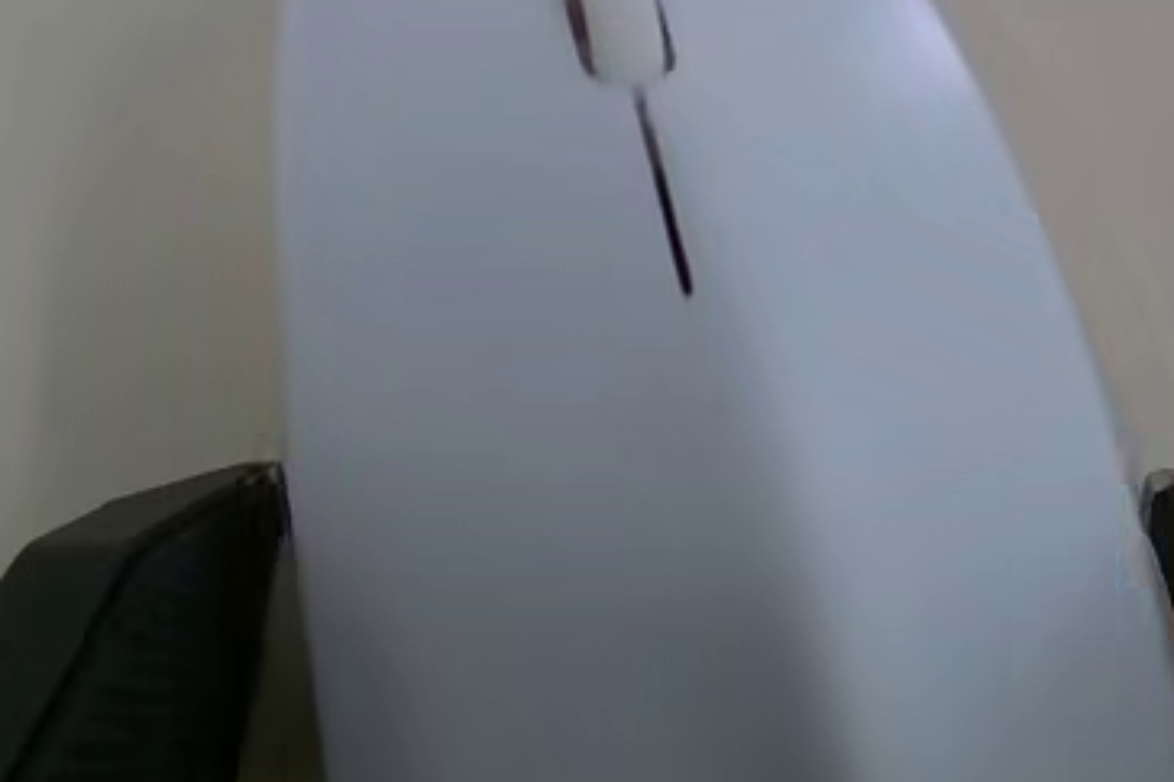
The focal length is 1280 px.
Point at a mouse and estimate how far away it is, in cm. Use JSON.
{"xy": [751, 702], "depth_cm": 7.1}
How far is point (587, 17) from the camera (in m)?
0.098
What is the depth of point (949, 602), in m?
0.075
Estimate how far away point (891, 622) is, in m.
0.073
